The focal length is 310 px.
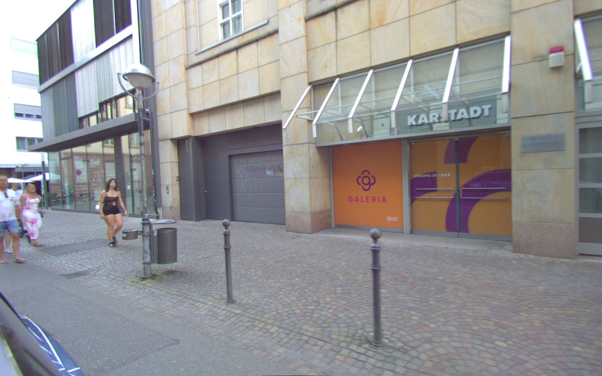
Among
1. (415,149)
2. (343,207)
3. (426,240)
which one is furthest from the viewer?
(343,207)

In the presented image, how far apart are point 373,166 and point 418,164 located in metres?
1.13

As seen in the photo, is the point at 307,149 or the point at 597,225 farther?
the point at 307,149

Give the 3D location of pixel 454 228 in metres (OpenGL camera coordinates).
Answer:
(3.63, -0.93, -7.15)

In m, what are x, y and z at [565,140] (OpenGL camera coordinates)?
(4.43, 0.74, -5.15)

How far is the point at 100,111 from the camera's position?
15177 mm

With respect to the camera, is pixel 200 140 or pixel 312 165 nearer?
pixel 312 165

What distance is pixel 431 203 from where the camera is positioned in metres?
7.42

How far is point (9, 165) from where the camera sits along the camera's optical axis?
2732cm

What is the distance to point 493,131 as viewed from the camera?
652cm

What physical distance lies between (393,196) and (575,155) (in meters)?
3.61

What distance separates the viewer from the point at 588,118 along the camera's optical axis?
5.18 metres

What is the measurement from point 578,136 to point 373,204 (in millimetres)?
4280

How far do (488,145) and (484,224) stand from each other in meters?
1.65

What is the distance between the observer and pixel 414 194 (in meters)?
7.63

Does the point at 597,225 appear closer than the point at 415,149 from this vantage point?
Yes

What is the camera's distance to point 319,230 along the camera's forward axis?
334 inches

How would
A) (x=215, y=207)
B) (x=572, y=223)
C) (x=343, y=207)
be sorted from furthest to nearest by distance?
1. (x=215, y=207)
2. (x=343, y=207)
3. (x=572, y=223)

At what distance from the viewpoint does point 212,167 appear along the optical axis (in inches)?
453

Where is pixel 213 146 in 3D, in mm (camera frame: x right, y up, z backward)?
(-3033, 1450, -11477)

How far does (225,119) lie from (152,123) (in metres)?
3.84

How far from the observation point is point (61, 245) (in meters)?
8.55

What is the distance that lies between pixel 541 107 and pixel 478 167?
1.76 metres
